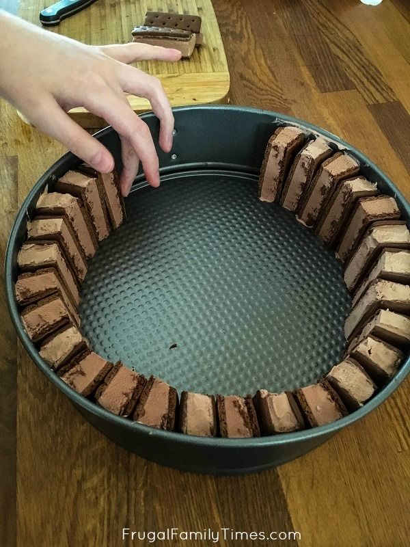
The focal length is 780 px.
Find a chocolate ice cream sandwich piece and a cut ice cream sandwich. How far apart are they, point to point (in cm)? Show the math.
Chocolate ice cream sandwich piece: at (278, 161), depth ≈ 53.9 cm
Cut ice cream sandwich: at (325, 186), depth ≈ 52.8 cm
Offset in the image plane ≈ 3.6 cm
Depth offset = 53.9 − 52.8 = 1.1 cm
Distance = √(offset in the image plane² + depth offset²) = √(3.6² + 1.1²) = 3.8 cm
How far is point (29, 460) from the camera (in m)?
0.471
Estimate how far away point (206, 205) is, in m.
0.570
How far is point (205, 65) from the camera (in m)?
0.640
